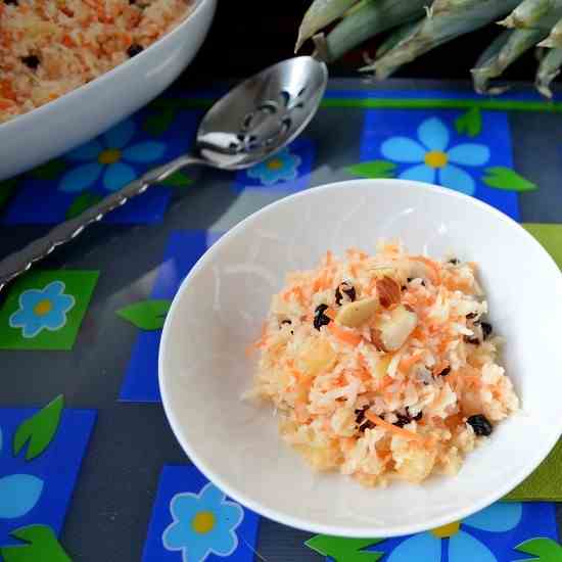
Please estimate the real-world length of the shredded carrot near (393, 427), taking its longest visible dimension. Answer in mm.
26 mm
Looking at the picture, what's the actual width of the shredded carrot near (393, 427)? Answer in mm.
3 mm
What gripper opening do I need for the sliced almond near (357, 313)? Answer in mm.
9 mm
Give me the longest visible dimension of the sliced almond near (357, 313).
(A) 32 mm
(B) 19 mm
B
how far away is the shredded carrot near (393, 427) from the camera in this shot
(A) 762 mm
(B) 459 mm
B
